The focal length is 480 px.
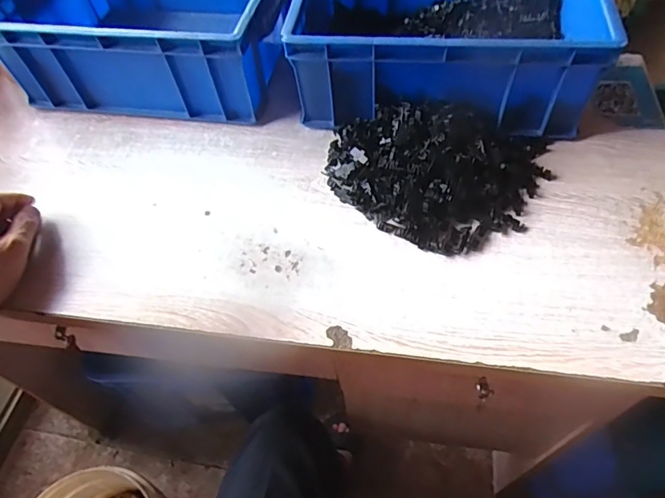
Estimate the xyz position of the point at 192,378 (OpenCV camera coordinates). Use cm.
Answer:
(-29.2, 27.1, 102.1)

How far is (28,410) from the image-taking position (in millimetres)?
1266

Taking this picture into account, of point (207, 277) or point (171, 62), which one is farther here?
point (171, 62)

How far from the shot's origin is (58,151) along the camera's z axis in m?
0.628

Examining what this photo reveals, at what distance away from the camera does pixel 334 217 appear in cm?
52.3

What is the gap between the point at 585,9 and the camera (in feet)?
1.792

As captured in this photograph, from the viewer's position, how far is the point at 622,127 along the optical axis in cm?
57.3

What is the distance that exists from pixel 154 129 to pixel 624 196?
561mm

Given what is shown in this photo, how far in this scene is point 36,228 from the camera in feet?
1.715

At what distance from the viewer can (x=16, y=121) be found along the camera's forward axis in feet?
2.169

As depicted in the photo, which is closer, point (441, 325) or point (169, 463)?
point (441, 325)

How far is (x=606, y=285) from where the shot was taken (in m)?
0.453

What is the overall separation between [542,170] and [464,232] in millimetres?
127

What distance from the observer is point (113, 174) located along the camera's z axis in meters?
0.596

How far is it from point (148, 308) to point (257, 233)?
0.434 ft

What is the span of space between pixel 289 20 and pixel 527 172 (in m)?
0.307

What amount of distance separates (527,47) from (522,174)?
13.1 centimetres

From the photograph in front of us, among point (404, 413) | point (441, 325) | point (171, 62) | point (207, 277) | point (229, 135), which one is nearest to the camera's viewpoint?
point (441, 325)

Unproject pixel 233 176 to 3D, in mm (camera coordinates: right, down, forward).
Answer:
(-118, -86, 572)

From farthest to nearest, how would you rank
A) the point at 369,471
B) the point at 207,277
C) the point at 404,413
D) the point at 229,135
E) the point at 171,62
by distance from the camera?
the point at 369,471 > the point at 404,413 > the point at 229,135 > the point at 171,62 > the point at 207,277

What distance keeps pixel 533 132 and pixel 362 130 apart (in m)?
0.200

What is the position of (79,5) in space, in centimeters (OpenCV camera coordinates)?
(-37.1, -35.7, 70.1)

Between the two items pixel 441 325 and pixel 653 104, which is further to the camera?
pixel 653 104
